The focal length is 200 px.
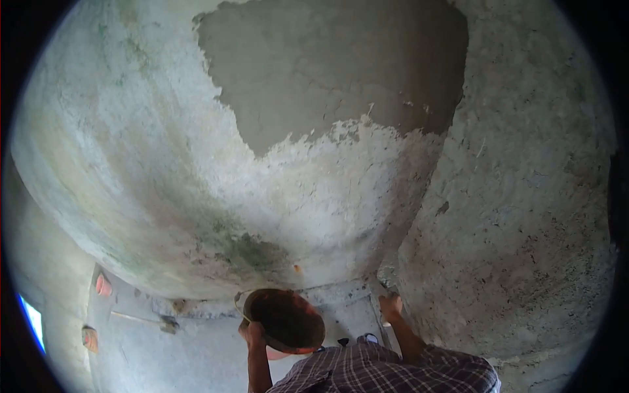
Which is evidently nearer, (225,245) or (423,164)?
(423,164)

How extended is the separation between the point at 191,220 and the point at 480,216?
3.022ft

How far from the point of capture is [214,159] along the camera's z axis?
459 mm

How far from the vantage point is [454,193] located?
0.554m

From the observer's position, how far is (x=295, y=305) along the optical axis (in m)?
0.724

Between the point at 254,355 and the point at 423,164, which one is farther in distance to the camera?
the point at 423,164

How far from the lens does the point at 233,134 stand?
1.382 ft

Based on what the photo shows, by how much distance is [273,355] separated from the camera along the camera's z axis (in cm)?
54.7

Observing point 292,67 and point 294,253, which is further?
point 294,253

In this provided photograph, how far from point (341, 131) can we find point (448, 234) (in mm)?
543

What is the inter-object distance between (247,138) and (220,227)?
36.5 centimetres

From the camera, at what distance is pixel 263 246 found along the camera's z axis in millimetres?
783

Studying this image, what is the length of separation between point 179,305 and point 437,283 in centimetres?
181.2

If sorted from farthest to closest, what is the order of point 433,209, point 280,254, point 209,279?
point 209,279
point 280,254
point 433,209

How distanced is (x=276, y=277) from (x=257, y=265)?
20.1 centimetres

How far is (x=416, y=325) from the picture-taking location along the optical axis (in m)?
0.962

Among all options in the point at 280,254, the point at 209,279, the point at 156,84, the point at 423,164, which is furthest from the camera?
the point at 209,279

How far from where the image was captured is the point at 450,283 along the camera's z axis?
0.636 m

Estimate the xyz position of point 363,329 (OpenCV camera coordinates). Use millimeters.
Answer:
(333, 877, 1137)

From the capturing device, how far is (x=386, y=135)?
0.497 metres

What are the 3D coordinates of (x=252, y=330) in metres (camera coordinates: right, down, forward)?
(-0.169, 0.353, 0.445)

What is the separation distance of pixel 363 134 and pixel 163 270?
1166 mm

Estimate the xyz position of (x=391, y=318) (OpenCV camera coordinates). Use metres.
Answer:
(0.228, 0.352, 0.496)
